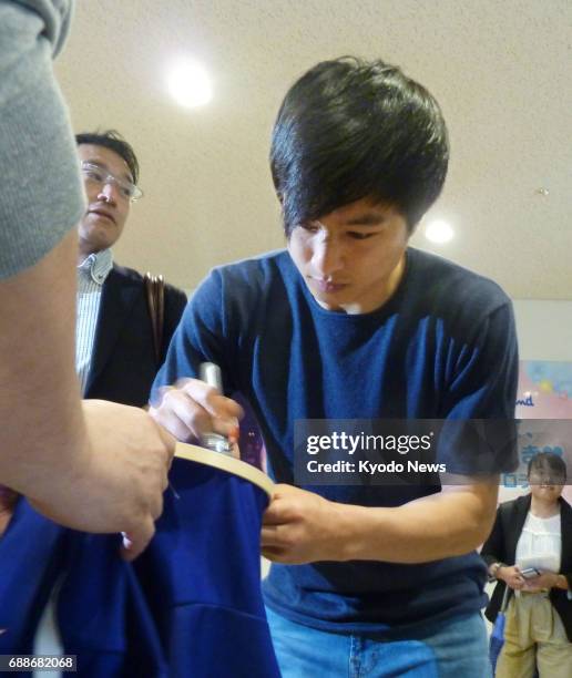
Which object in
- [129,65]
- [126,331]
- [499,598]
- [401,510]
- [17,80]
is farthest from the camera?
[499,598]

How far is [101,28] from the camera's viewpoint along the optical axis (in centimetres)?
152

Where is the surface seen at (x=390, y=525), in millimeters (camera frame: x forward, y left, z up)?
(612, -95, -169)

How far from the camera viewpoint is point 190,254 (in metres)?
2.14

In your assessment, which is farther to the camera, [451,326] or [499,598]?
[499,598]

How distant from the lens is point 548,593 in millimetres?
1921

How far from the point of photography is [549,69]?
62.7 inches

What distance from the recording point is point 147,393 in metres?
0.93

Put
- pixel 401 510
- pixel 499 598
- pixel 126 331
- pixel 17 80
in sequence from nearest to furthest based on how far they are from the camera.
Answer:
pixel 17 80 → pixel 401 510 → pixel 126 331 → pixel 499 598

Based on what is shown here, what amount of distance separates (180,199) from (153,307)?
1182 millimetres

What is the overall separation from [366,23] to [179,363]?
1.08m

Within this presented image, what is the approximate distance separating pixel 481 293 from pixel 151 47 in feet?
3.88

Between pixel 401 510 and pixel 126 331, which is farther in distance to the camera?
pixel 126 331

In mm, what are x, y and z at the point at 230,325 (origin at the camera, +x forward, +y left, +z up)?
(738, 61, 15)

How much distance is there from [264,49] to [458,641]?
134 centimetres

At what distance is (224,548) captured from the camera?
43 cm

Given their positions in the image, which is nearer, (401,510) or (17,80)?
(17,80)

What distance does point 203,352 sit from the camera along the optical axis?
0.73 meters

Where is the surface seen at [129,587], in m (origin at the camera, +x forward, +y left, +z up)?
(0.39, 0.09, -0.14)

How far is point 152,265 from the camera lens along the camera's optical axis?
2.18 metres

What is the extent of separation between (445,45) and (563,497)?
1282 millimetres

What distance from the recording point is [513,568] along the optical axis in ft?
6.22

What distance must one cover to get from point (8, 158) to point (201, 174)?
1.81 metres
